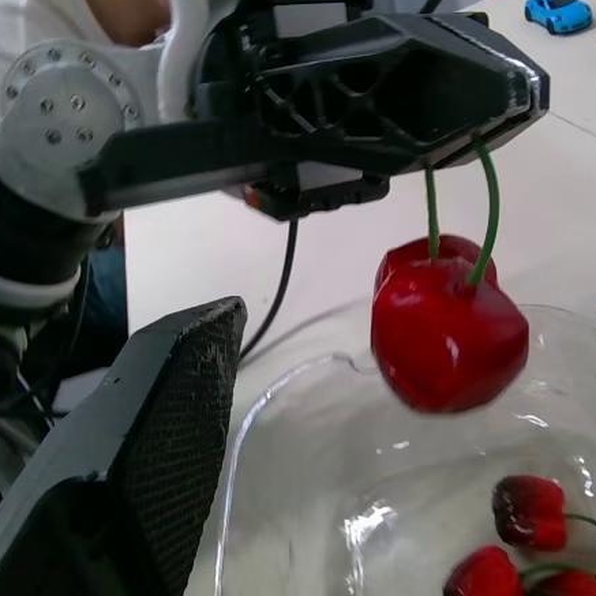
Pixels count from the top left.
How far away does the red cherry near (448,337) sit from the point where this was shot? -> 9.0 cm
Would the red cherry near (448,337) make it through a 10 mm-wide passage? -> No
